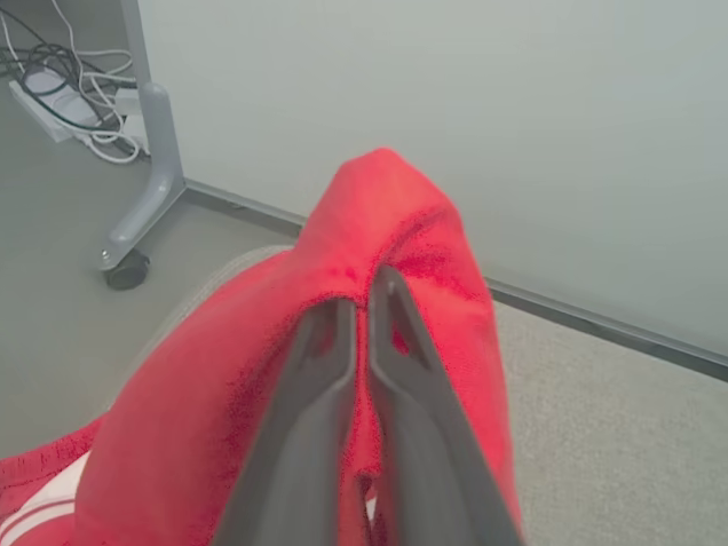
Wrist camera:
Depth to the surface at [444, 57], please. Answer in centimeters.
59.2 cm

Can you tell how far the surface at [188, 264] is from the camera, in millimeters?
861 mm

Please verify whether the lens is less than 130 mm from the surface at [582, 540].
No

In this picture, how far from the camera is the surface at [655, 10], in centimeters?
49.3 cm

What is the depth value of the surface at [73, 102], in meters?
1.091 m

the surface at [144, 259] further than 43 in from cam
No

